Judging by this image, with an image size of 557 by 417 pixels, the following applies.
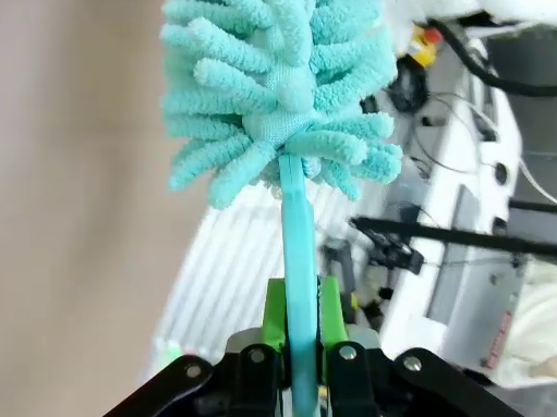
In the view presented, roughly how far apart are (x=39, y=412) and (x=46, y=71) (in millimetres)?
319

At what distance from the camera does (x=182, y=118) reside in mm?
134

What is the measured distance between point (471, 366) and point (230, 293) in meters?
0.65

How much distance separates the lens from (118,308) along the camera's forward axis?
35.3 cm

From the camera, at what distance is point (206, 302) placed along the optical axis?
0.59 metres

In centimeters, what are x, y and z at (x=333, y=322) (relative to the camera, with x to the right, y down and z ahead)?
(1.7, 3.5, 11.8)

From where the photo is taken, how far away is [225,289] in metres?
0.61

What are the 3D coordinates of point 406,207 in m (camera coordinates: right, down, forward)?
(0.279, -0.002, 0.833)

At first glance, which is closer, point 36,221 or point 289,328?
point 289,328

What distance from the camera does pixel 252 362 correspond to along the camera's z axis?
0.337 ft

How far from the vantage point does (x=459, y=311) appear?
0.94 m

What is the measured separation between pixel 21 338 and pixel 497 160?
123.2 cm

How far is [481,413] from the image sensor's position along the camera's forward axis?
7.8cm

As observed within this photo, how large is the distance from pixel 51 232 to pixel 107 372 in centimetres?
15.4

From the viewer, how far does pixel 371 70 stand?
0.12 metres

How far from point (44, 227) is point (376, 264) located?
700 millimetres

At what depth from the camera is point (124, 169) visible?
34.3 centimetres

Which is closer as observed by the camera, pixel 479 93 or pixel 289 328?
pixel 289 328

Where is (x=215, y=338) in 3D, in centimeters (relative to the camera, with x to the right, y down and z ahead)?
(-10.0, 20.7, 60.1)

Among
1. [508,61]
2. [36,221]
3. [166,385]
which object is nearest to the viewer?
[166,385]

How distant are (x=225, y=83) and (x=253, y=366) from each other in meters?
0.08

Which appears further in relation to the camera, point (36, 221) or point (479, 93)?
point (479, 93)

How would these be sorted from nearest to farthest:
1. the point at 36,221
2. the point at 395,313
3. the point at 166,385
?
1. the point at 166,385
2. the point at 36,221
3. the point at 395,313
